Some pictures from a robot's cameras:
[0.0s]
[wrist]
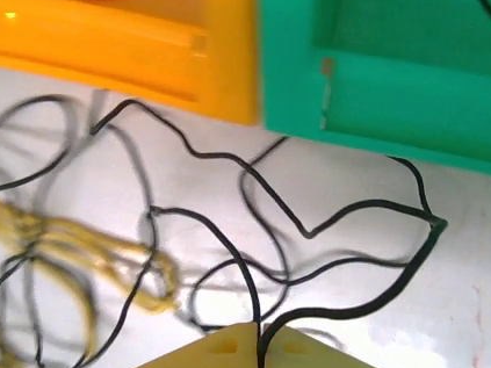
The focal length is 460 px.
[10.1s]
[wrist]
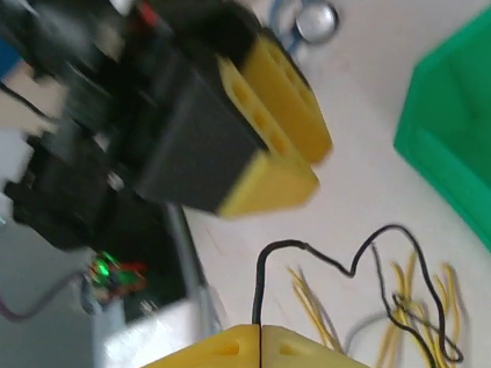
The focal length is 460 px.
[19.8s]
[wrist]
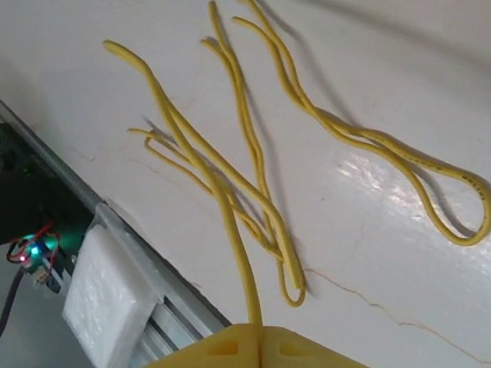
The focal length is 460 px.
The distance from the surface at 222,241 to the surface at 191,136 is 2.3 in.
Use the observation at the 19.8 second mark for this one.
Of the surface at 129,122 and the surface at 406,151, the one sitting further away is the surface at 129,122.
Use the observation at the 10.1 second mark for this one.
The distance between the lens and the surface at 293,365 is 2.9 in.
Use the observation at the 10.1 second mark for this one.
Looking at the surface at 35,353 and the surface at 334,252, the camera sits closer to the surface at 334,252.
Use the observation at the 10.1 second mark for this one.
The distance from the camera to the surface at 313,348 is 3.1 in.
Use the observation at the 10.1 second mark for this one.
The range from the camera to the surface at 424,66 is 10.8 in.
